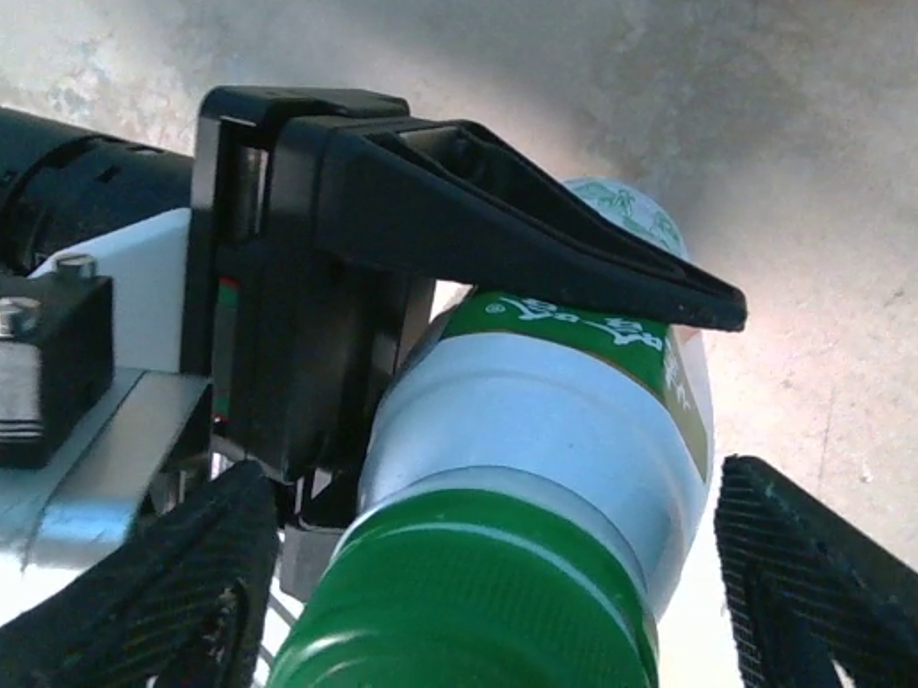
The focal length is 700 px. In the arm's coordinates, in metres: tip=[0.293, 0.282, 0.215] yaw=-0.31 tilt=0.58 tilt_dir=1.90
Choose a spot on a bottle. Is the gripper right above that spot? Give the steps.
Bottle: at (515, 546)
Going straight down, the gripper lands at: (496, 494)
Gap right in the picture ≈ 0.010 m
Gap up in the picture ≈ 0.003 m
Picture right, in the arm's axes = (cos(yaw), sin(yaw)) = (cos(-0.31), sin(-0.31)) = (0.952, -0.305)
Picture up, in the arm's axes = (-sin(yaw), cos(yaw)) = (0.305, 0.952)
Move = gap right * picture right + gap up * picture up = 0.010 * (0.952, -0.305) + 0.003 * (0.305, 0.952) = (0.010, 0.000) m
Goal = tip + move = (0.293, 0.282) + (0.010, 0.000) = (0.303, 0.282) m
Distance to move = sqrt(0.010^2 + 0.000^2) = 0.010 m
Lined up (within 0.02 m)? 0.010 < 0.02, so yes
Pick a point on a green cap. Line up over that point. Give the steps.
Green cap: at (475, 589)
Going straight down, the gripper lands at: (496, 494)
Gap right in the picture ≈ 0.009 m (as if seen from straight overhead; perspective puts the point's pixel left of the landing spot)
Gap up in the picture ≈ 0.002 m
Picture right, in the arm's axes = (cos(yaw), sin(yaw)) = (cos(-0.31), sin(-0.31)) = (0.952, -0.305)
Picture up, in the arm's axes = (-sin(yaw), cos(yaw)) = (0.305, 0.952)
Move = gap right * picture right + gap up * picture up = 0.009 * (0.952, -0.305) + 0.002 * (0.305, 0.952) = (0.009, -0.001) m
Goal = tip + move = (0.293, 0.282) + (0.009, -0.001) = (0.302, 0.281) m
Distance to move = sqrt(0.009^2 + (-0.001)^2) = 0.009 m
Lined up before the move (within 0.02 m)? 0.009 < 0.02, so yes
